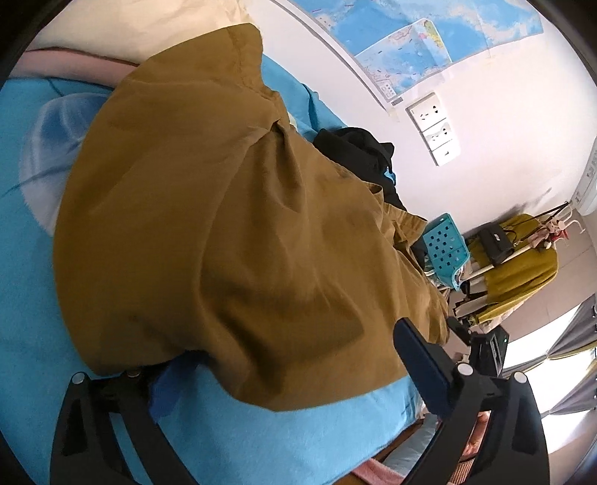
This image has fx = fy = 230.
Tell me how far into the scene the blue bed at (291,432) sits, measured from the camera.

0.110 metres

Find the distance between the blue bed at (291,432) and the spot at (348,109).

0.528 metres

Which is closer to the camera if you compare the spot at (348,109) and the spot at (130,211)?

The spot at (130,211)

